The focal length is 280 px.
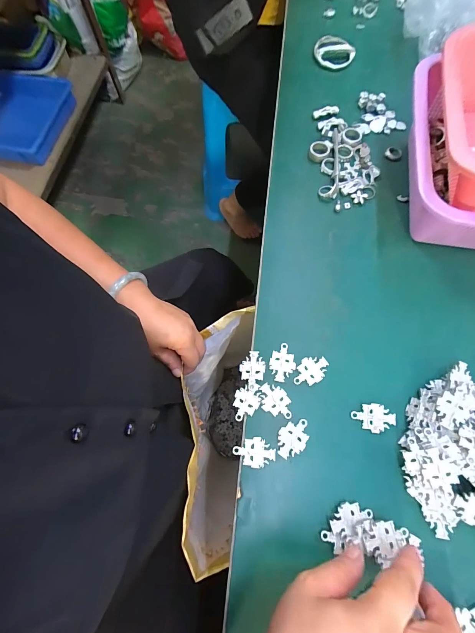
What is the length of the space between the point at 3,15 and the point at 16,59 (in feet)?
0.769

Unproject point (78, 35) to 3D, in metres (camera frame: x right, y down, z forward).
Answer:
(-0.648, -1.142, 1.154)

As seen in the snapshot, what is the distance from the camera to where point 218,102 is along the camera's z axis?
79.3 centimetres

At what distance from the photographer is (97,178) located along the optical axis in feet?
4.354

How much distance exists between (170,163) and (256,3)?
0.747m

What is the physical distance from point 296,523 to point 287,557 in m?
0.026

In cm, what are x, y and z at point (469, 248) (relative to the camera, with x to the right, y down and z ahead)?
(26.2, -7.7, 32.0)

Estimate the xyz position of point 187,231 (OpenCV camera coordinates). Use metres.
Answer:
(-0.220, -0.372, 1.249)

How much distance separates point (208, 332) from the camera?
0.398m

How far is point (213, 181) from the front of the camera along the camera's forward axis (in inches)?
42.46

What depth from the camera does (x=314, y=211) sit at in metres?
0.359

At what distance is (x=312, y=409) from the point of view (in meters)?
0.273

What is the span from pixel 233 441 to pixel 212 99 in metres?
0.933

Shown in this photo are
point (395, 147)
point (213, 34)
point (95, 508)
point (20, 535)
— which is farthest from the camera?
point (213, 34)

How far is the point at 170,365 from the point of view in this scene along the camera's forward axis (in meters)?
0.380

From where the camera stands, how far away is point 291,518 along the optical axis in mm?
248

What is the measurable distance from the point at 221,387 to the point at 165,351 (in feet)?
1.437

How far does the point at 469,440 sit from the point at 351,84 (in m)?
0.481

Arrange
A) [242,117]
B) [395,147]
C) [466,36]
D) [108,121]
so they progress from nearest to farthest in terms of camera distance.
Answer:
[466,36] → [395,147] → [242,117] → [108,121]

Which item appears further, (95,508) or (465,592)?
(465,592)

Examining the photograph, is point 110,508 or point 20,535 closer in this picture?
point 20,535

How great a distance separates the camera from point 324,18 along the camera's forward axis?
0.473 m

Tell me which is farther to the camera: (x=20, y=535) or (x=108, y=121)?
(x=108, y=121)
